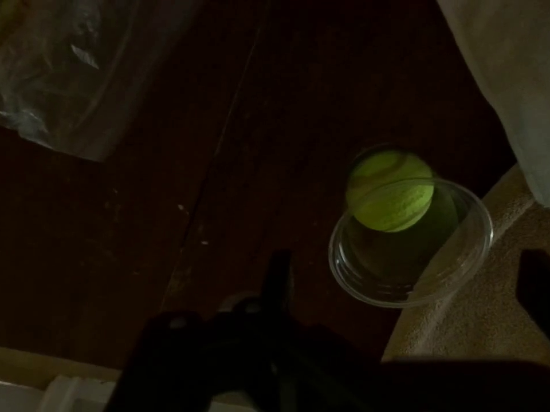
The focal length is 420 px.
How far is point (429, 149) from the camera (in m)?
0.32
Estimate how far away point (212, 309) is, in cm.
40.3
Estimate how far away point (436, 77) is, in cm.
29.0
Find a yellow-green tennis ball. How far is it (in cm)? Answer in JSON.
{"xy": [388, 212], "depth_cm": 27.6}
